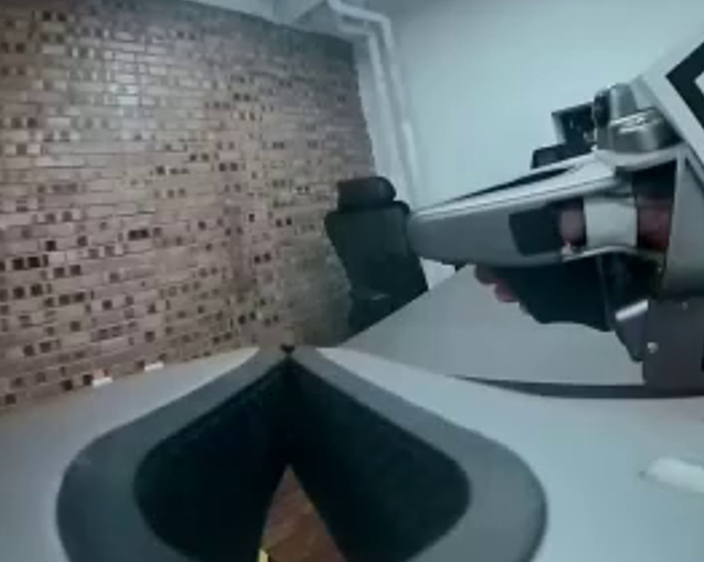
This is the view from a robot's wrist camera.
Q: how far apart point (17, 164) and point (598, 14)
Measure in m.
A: Best guess: 3.11 metres.
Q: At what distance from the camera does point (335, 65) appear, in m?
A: It's roughly 2.76 metres from the lens.
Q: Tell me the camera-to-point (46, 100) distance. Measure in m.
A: Around 1.32 metres.
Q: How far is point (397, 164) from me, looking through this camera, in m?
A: About 2.79 metres from the camera.
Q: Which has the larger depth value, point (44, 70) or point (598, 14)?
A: The more distant is point (598, 14).
